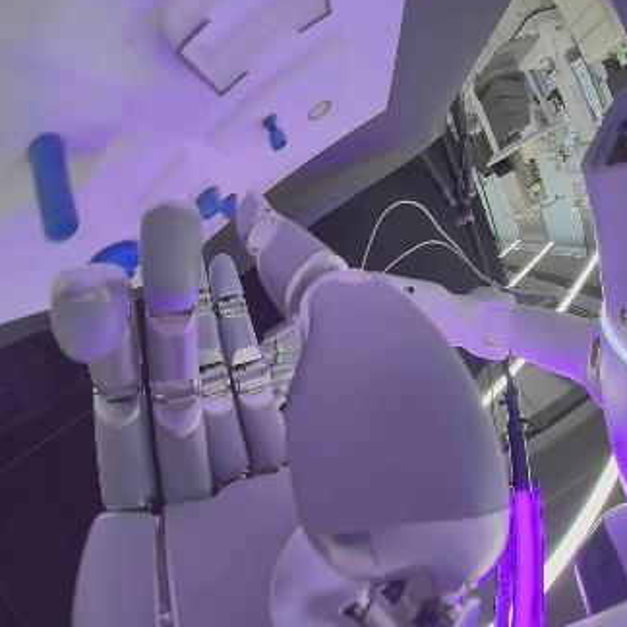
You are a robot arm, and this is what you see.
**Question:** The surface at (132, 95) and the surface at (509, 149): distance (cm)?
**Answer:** 346.4

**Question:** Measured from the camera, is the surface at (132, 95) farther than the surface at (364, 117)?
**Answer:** no

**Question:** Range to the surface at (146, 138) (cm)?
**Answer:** 12.6

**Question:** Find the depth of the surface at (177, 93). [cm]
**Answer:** 11.3

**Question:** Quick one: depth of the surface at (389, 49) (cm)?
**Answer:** 17.3

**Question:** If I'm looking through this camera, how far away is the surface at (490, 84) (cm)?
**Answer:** 116.4

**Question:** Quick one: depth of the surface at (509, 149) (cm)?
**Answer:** 226.9

